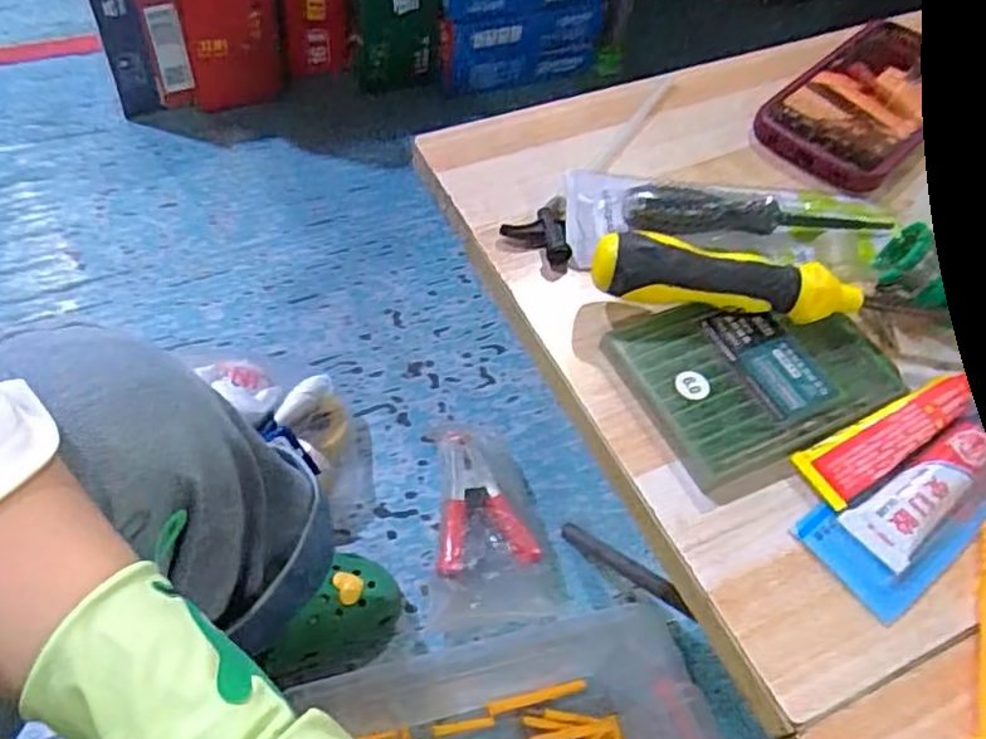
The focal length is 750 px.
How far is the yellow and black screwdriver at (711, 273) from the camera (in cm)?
34.0
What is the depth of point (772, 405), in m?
0.336
